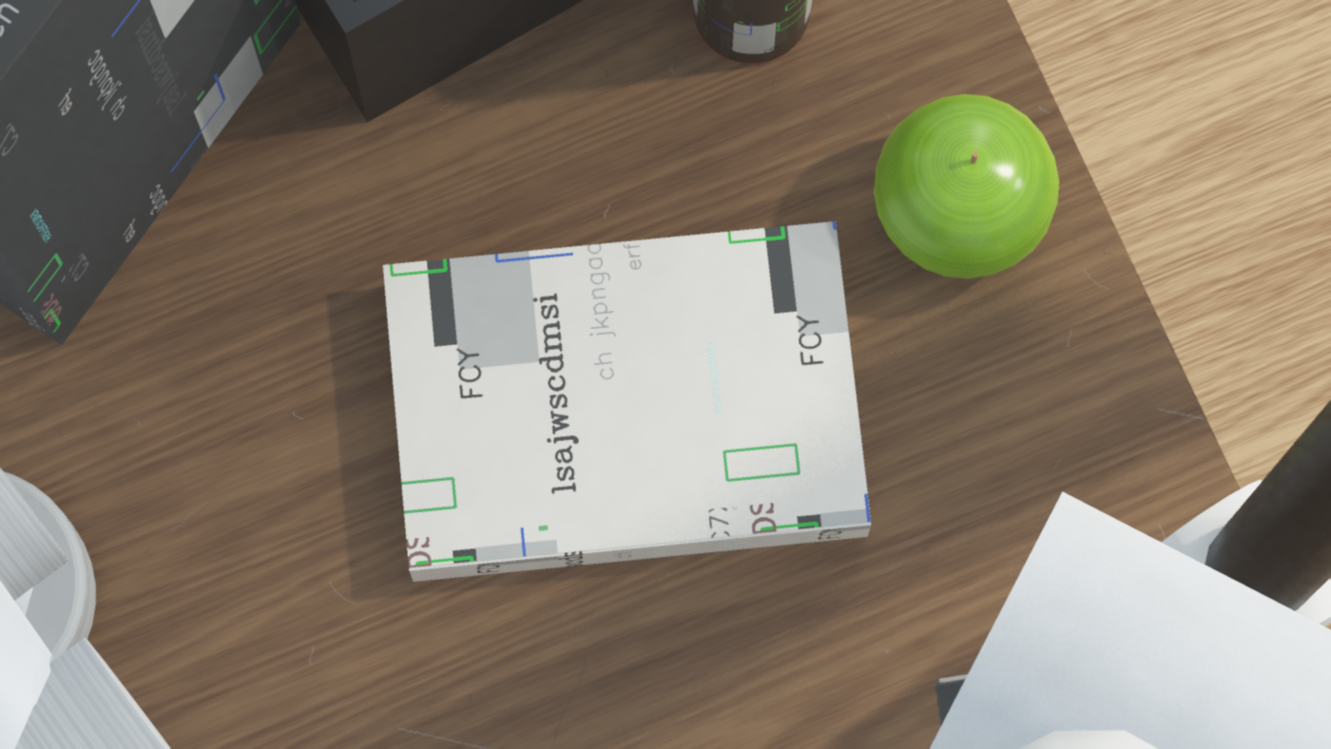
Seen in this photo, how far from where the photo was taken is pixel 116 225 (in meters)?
1.57

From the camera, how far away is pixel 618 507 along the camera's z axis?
61.29 inches

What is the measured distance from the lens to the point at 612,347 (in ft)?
5.16

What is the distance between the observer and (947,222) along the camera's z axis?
1.55 metres

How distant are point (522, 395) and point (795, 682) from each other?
171 millimetres

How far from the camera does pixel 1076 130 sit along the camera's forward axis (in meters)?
2.61

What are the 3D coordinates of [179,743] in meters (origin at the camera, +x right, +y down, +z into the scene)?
(-0.209, 0.159, 1.558)

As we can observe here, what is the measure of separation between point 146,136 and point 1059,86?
3.951 ft

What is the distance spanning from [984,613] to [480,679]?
22.0cm

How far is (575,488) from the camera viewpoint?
155.9 centimetres

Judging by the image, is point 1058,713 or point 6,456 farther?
point 6,456

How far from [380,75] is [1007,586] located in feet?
1.15

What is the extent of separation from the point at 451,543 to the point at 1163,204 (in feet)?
3.79

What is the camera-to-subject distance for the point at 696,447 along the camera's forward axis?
1.56 m

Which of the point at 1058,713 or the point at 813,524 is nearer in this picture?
the point at 1058,713

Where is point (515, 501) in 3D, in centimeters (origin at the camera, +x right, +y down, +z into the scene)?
(-6.4, 5.4, 155.7)

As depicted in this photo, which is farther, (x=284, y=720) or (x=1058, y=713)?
(x=284, y=720)

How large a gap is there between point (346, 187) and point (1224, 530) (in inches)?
17.63

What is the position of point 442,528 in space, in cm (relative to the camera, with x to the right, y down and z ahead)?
(-9.6, 6.6, 155.4)

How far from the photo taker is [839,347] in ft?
5.17

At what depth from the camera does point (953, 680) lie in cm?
115.2
